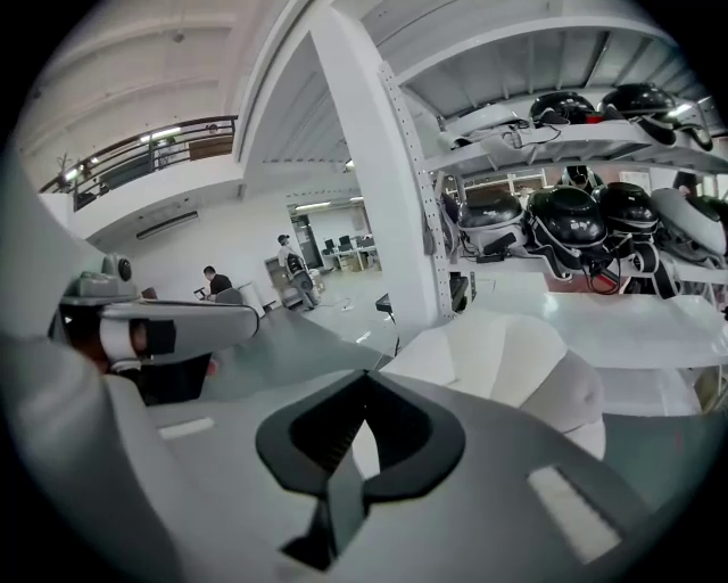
1. From the viewpoint of this shot, is the surface at x=269, y=264 under 1.9 metres away? Return a boolean.
False
2. Estimate depth: the surface at x=236, y=313.
0.10 metres.
3. which is deeper the surface at x=322, y=152 or the surface at x=385, y=271
The surface at x=322, y=152.
